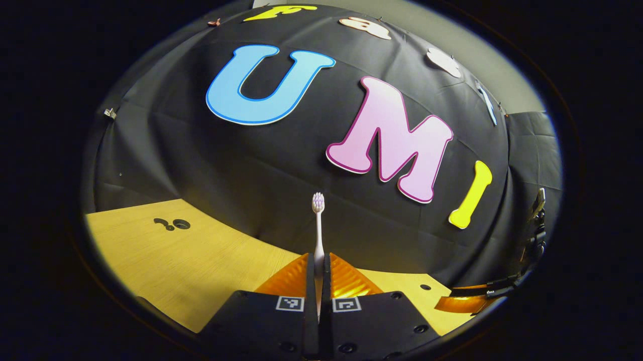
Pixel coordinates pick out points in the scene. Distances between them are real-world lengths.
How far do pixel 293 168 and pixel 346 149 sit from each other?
133 mm

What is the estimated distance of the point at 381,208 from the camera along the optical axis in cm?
40.2

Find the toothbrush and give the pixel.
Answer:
[318, 235]

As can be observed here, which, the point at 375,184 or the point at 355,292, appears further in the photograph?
the point at 375,184

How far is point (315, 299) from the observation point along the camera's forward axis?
65 mm

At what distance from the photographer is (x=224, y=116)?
32.4 cm

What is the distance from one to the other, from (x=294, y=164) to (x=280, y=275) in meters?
0.31

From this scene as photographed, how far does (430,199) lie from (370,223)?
0.20 m

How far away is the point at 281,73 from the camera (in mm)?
313

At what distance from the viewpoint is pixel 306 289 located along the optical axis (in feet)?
0.25

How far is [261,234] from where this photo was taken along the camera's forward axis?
433 mm

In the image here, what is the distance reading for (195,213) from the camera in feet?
1.30

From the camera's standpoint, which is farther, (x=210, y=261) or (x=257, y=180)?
(x=257, y=180)

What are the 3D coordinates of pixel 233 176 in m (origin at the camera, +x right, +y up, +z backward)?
(-0.228, 0.021, -0.376)

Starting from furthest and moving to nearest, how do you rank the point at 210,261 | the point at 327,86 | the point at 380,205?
the point at 380,205 > the point at 327,86 > the point at 210,261

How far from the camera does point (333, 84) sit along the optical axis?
0.33 meters

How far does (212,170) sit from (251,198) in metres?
0.14

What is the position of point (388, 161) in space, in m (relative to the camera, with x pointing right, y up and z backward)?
(0.168, 0.062, -0.373)
